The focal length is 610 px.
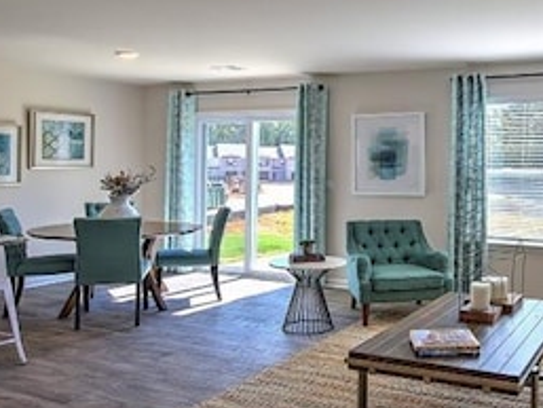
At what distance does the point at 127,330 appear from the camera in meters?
5.15

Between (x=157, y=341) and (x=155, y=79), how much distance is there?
3.46m

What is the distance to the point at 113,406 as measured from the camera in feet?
11.9

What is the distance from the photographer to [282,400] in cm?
351

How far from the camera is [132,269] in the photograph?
530 cm

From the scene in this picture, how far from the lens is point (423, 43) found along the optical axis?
14.7 feet

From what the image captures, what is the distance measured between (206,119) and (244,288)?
2.11m

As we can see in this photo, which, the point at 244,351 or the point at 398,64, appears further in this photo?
the point at 398,64

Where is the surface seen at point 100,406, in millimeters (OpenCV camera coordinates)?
(-867, 1079, 3643)

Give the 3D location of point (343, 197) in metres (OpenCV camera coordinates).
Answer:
(0.77, -0.07, 6.41)

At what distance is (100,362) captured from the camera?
4409 millimetres

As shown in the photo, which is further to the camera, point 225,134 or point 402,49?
point 225,134

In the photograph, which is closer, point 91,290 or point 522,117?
point 522,117

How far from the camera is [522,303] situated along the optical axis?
3.61 meters

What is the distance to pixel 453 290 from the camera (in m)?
5.24

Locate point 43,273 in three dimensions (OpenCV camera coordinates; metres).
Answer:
(-1.80, 0.56, 5.67)

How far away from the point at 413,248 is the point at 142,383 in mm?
2536

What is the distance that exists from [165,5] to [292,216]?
3.41m

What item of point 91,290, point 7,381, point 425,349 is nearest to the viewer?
point 425,349

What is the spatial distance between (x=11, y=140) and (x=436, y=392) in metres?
4.90

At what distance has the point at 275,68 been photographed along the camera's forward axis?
613 cm

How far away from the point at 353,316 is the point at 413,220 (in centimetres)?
100

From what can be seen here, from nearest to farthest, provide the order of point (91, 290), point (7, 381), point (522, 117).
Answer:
point (7, 381) → point (522, 117) → point (91, 290)
